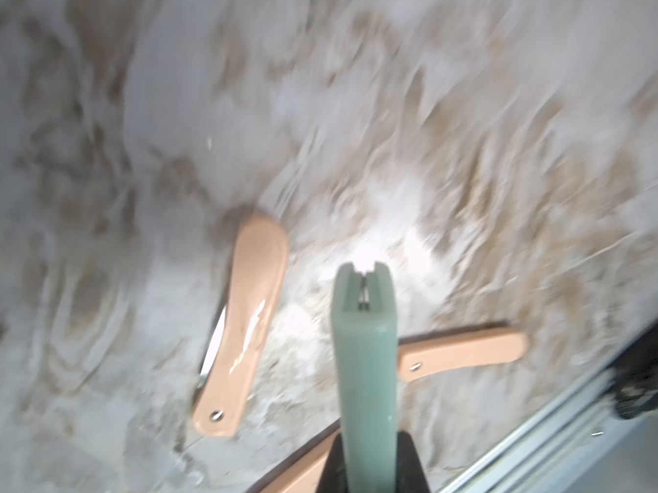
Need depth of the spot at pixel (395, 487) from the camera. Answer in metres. roughly 0.069 m
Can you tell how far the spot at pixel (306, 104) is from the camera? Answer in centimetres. roughly 14.7 cm
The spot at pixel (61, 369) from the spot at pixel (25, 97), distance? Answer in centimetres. roughly 9.3 cm
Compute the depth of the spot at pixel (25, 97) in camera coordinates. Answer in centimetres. roughly 12.3 cm
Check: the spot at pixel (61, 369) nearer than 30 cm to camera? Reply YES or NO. YES
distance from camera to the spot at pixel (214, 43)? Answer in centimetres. roughly 13.3 cm
